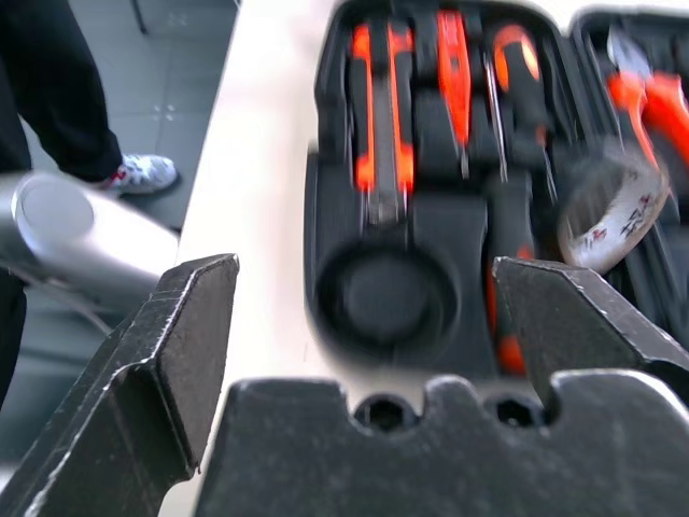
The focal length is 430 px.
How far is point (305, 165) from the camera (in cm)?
22.5
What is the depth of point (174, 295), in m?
0.071
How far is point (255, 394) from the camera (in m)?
0.050
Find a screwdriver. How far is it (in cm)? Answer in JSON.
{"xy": [510, 237], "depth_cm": 19.4}
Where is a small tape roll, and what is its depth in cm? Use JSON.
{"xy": [616, 199], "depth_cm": 17.8}
